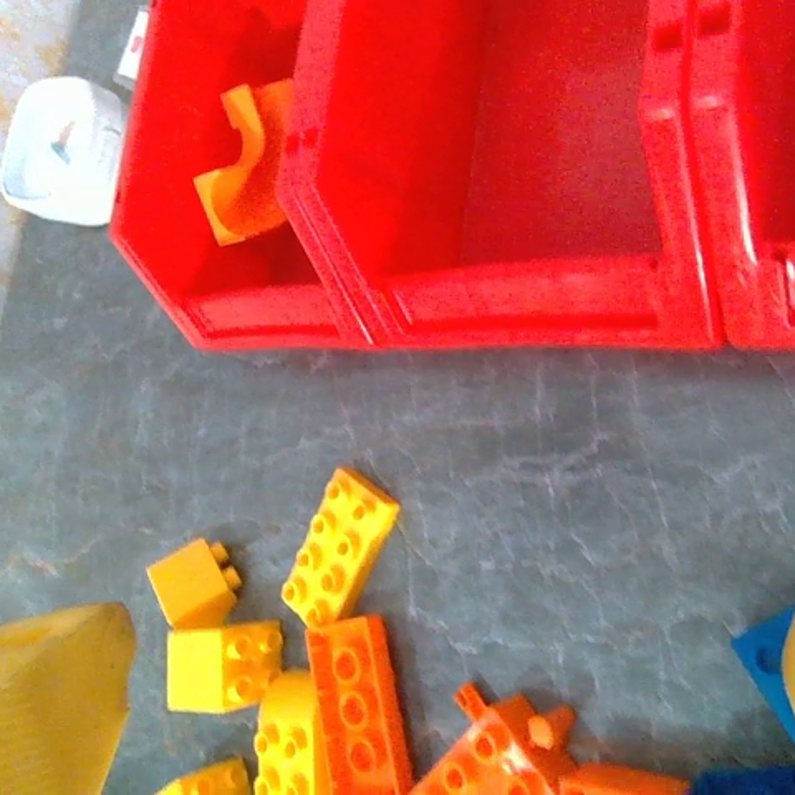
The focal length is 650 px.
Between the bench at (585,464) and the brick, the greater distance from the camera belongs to the brick.
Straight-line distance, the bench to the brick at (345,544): 10.5 cm.
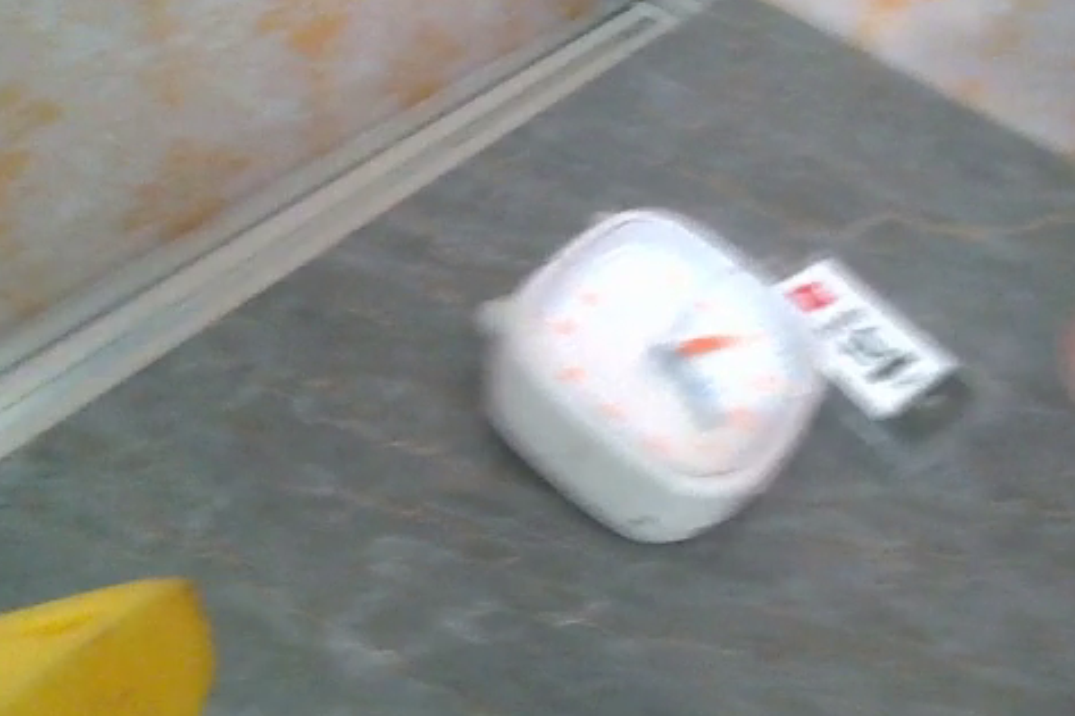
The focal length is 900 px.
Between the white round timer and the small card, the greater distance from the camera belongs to the small card.
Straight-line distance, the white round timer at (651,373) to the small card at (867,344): 10.3 cm.
